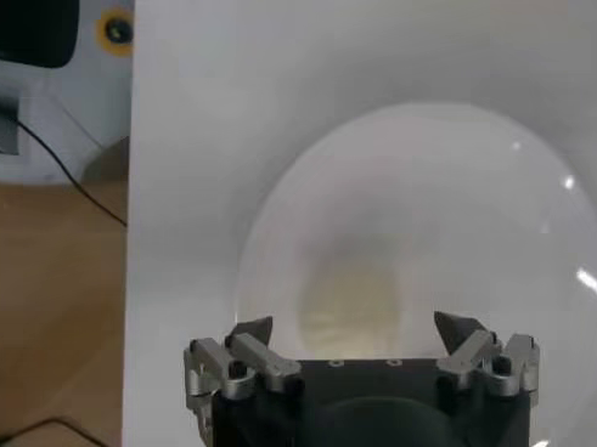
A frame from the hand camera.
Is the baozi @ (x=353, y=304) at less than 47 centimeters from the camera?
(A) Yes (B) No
A
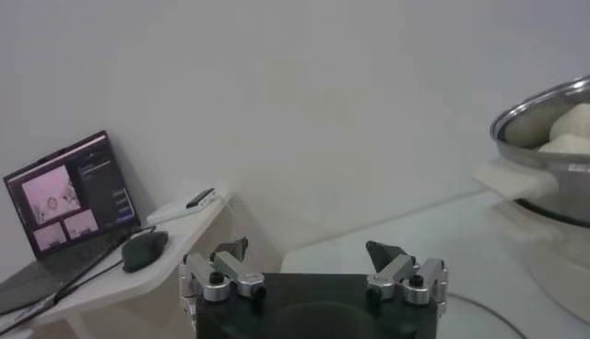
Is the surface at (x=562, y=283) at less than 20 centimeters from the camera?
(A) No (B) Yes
A
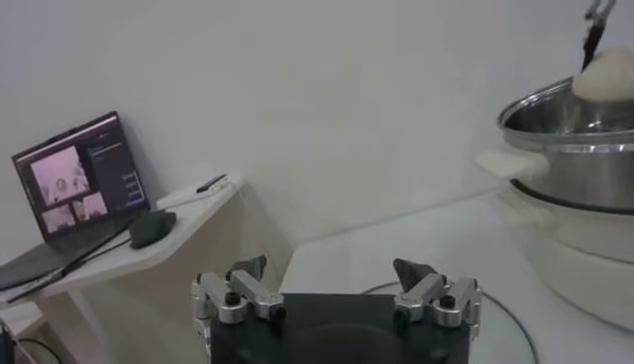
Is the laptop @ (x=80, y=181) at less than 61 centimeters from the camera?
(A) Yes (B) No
B
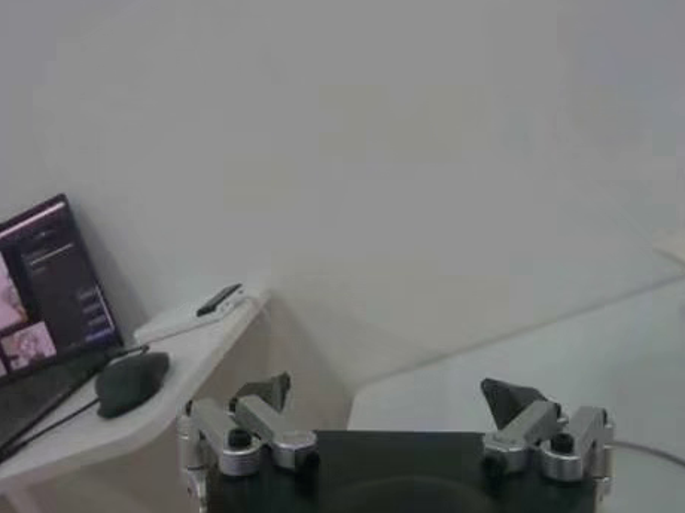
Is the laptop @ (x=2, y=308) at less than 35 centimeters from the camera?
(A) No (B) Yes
A
